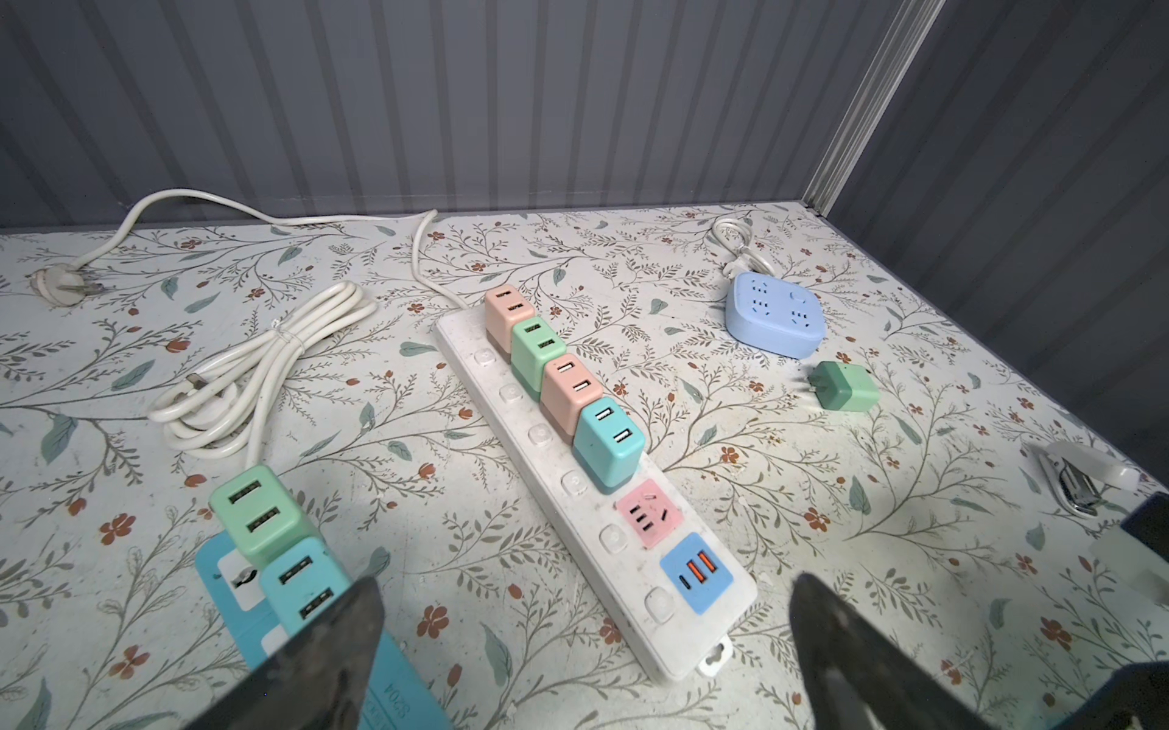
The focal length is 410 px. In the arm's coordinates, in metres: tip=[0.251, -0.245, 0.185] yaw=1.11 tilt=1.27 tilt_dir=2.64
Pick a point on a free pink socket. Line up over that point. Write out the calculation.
Free pink socket: pixel (647, 508)
Spot straight below the gripper: (535, 723)
Gap right in the image ≈ 0.064 m
Gap up in the image ≈ 0.100 m
Image right, in the arm's axes = (cos(yaw), sin(yaw)) = (cos(1.11), sin(1.11)) = (0.445, 0.896)
Image up, in the arm's axes = (-sin(yaw), cos(yaw)) = (-0.896, 0.445)
Move = gap right * image right + gap up * image up = 0.064 * (0.445, 0.896) + 0.100 * (-0.896, 0.445) = (-0.061, 0.102) m
Target = tip + move = (0.251, -0.245) + (-0.061, 0.102) = (0.190, -0.143) m
Length of the move = sqrt((-0.061)^2 + 0.102^2) = 0.119 m
Already lined up (within 0.02 m)? 0.119 >= 0.02, so no
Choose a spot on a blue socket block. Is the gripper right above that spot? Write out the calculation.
Blue socket block: pixel (610, 442)
Spot straight below the gripper: (535, 723)
Gap right in the image ≈ 0.031 m
Gap up in the image ≈ 0.113 m
Image right, in the arm's axes = (cos(yaw), sin(yaw)) = (cos(1.11), sin(1.11)) = (0.445, 0.896)
Image up, in the arm's axes = (-sin(yaw), cos(yaw)) = (-0.896, 0.445)
Move = gap right * image right + gap up * image up = 0.031 * (0.445, 0.896) + 0.113 * (-0.896, 0.445) = (-0.087, 0.078) m
Target = tip + move = (0.251, -0.245) + (-0.087, 0.078) = (0.164, -0.167) m
Length of the move = sqrt((-0.087)^2 + 0.078^2) = 0.117 m
Lined up (within 0.02 m)? 0.117 >= 0.02, so no
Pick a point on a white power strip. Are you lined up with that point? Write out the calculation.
White power strip: pixel (679, 642)
Spot straight below the gripper: (535, 723)
Gap right in the image ≈ 0.074 m
Gap up in the image ≈ 0.029 m
Image right, in the arm's axes = (cos(yaw), sin(yaw)) = (cos(1.11), sin(1.11)) = (0.445, 0.896)
Image up, in the arm's axes = (-sin(yaw), cos(yaw)) = (-0.896, 0.445)
Move = gap right * image right + gap up * image up = 0.074 * (0.445, 0.896) + 0.029 * (-0.896, 0.445) = (0.007, 0.079) m
Target = tip + move = (0.251, -0.245) + (0.007, 0.079) = (0.258, -0.166) m
Length of the move = sqrt(0.007^2 + 0.079^2) = 0.079 m
Lined up (within 0.02 m)? 0.079 >= 0.02, so no
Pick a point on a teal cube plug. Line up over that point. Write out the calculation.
Teal cube plug: pixel (842, 381)
Spot straight below the gripper: (535, 723)
Gap right in the image ≈ 0.267 m
Gap up in the image ≈ 0.232 m
Image right, in the arm's axes = (cos(yaw), sin(yaw)) = (cos(1.11), sin(1.11)) = (0.445, 0.896)
Image up, in the arm's axes = (-sin(yaw), cos(yaw)) = (-0.896, 0.445)
Move = gap right * image right + gap up * image up = 0.267 * (0.445, 0.896) + 0.232 * (-0.896, 0.445) = (-0.089, 0.342) m
Target = tip + move = (0.251, -0.245) + (-0.089, 0.342) = (0.162, 0.097) m
Length of the move = sqrt((-0.089)^2 + 0.342^2) = 0.353 m
Already lined up (within 0.02 m)? 0.353 >= 0.02, so no
